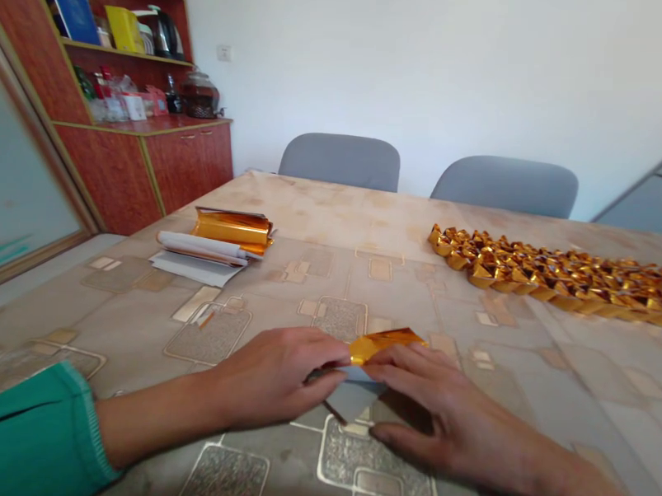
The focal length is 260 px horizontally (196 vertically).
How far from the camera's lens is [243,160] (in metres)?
1.743

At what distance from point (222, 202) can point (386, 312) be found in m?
0.452

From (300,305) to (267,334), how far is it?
4.24 inches

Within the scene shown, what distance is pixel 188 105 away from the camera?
136.7 centimetres

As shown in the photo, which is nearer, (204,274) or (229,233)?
(204,274)

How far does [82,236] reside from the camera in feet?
4.451

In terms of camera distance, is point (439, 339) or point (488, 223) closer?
point (439, 339)

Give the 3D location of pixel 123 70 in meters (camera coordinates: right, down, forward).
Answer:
(-1.013, -1.150, 1.088)

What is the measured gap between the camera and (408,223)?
612 millimetres

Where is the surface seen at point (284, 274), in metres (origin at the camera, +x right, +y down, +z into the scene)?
(-0.070, 0.052, 0.394)

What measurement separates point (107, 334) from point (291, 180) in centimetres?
62.4

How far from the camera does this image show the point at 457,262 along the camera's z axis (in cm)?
47.4

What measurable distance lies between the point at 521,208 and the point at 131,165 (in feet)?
5.024

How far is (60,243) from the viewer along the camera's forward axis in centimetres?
124.5

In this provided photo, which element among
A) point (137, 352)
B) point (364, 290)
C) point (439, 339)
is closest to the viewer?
point (137, 352)

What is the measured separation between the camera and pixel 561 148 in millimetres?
1630

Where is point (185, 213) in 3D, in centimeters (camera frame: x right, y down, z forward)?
(-29.5, -9.3, 50.3)

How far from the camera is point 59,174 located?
1.106 metres

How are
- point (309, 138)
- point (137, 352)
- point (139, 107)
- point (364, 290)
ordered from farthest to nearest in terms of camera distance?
1. point (139, 107)
2. point (309, 138)
3. point (364, 290)
4. point (137, 352)

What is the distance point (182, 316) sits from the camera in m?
0.309

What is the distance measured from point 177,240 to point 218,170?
1.475 m

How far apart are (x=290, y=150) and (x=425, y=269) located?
0.660 m

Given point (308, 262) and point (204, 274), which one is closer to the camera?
point (204, 274)
